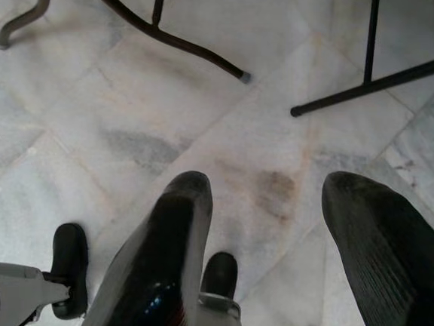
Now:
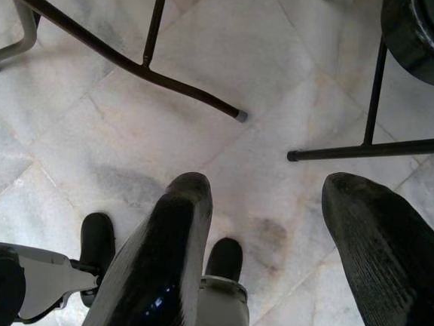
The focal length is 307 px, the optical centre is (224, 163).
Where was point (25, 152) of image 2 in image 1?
[37, 122]
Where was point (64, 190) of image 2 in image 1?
[76, 155]
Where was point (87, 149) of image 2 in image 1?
[98, 116]
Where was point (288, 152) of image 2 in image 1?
[292, 108]
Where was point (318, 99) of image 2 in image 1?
[316, 60]
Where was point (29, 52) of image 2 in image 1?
[36, 28]
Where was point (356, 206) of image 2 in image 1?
on the gripper
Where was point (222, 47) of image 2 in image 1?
[223, 16]
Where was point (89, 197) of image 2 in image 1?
[101, 161]
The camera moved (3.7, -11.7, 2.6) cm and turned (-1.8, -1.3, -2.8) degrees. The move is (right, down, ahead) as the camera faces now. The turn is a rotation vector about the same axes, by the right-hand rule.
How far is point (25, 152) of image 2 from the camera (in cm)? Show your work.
In image 1: (37, 122)
Lens distortion: small
Without the rotation = (37, 122) rotated by (1.8, 1.3, 2.8) degrees = (48, 104)
Shift in y = 104 - 152 = -48 px
Pixels from centre = 104 - 163 = -59 px
Depth = (focal length * move down - pixels from centre * move ahead) / shift = (307 * (-11.7) - (-59) * 2.6) / (-48) = (-3591.9 - (-153.4)) / (-48) = -3438.5 / (-48) = 71.6 cm
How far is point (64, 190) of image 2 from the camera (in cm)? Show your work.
In image 1: (76, 155)
Lens distortion: small
Without the rotation = (76, 155) rotated by (1.8, 1.3, 2.8) degrees = (85, 138)
Shift in y = 138 - 190 = -52 px
Pixels from centre = 138 - 163 = -25 px
Depth = (focal length * move down - pixels from centre * move ahead) / shift = (307 * (-11.7) - (-25) * 2.6) / (-52) = (-3591.9 - (-65)) / (-52) = -3526.9 / (-52) = 67.8 cm
